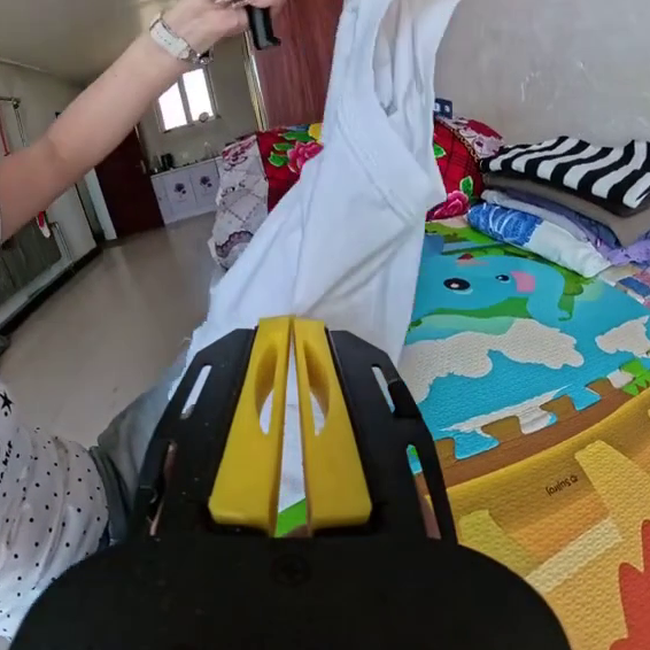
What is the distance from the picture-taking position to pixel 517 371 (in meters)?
0.437

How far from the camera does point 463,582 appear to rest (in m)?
0.044

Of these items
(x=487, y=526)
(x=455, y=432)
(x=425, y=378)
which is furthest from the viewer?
(x=425, y=378)

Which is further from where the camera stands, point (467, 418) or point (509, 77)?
point (509, 77)

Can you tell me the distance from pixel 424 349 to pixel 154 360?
1998mm

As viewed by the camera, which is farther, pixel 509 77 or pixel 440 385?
pixel 509 77

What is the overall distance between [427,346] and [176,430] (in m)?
0.493

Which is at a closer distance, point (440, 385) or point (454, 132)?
point (440, 385)

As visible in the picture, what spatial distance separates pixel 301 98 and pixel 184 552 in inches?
81.26

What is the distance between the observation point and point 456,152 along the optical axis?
1045 millimetres

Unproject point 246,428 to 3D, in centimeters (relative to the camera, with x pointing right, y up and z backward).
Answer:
(-1.9, -2.5, -7.4)

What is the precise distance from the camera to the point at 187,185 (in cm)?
491.9

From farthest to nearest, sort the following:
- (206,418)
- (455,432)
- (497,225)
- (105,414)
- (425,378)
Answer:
(105,414)
(497,225)
(425,378)
(455,432)
(206,418)

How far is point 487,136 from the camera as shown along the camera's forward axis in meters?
1.086

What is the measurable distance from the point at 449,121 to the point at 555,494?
1.366 metres

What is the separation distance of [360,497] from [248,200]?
1.112m

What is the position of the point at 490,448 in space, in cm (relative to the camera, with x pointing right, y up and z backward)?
(19.8, -14.3, -34.1)

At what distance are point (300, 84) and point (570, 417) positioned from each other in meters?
1.975

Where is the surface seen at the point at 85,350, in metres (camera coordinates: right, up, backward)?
(-1.974, -0.222, -2.209)

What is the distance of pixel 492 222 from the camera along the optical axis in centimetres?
87.1

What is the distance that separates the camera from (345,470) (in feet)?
0.224

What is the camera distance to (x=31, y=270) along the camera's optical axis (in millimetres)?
3138

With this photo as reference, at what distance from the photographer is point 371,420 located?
0.079 metres
